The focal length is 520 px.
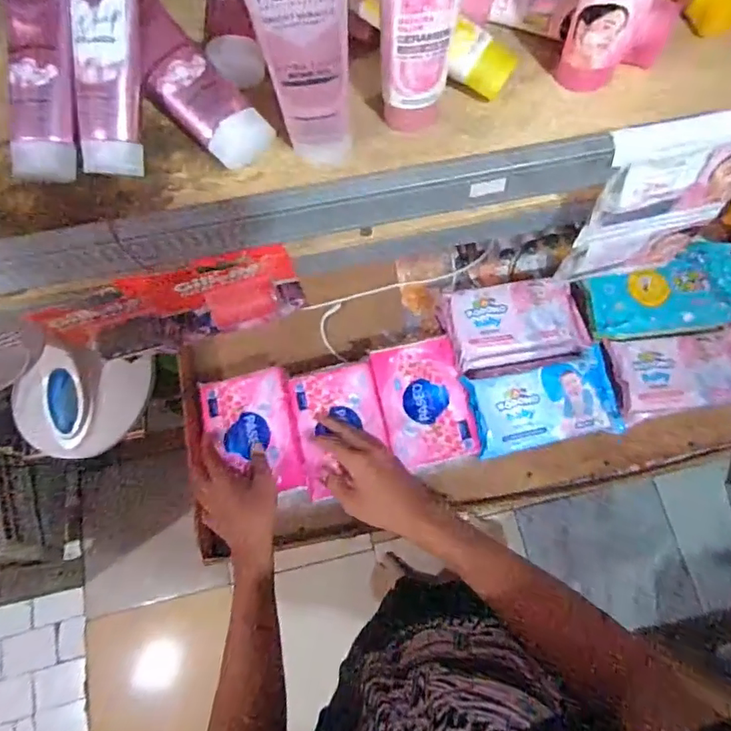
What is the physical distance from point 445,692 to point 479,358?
0.372m

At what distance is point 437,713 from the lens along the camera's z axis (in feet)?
1.271

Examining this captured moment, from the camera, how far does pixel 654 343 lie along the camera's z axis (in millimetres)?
649

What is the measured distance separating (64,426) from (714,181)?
0.967 metres

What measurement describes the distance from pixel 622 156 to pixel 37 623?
1.741 m

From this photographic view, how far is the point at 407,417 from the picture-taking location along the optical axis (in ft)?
2.178

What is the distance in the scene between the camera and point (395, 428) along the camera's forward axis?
25.97 inches

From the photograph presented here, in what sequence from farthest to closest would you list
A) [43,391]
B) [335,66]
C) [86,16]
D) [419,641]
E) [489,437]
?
[43,391] → [489,437] → [419,641] → [86,16] → [335,66]

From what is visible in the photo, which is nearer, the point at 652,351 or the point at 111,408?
the point at 652,351

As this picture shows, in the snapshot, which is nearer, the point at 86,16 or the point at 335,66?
the point at 335,66

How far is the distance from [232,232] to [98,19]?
0.179 metres

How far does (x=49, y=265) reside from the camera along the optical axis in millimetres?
310

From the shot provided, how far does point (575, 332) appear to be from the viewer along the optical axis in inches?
26.07

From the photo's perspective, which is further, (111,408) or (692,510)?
(692,510)

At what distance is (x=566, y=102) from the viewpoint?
15.38 inches

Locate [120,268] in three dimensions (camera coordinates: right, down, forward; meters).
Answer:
(-0.148, -0.059, 0.320)

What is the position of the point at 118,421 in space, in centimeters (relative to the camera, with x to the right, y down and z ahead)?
(-43.3, 9.5, 94.6)

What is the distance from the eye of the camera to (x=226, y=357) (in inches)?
30.88

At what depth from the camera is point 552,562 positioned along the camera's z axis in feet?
4.569

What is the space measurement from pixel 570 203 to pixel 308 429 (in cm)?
41.9

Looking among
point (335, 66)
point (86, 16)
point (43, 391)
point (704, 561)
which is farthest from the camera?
point (704, 561)

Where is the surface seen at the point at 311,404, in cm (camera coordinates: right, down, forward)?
(-6.8, 4.8, 67.2)

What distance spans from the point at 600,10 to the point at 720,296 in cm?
43.1
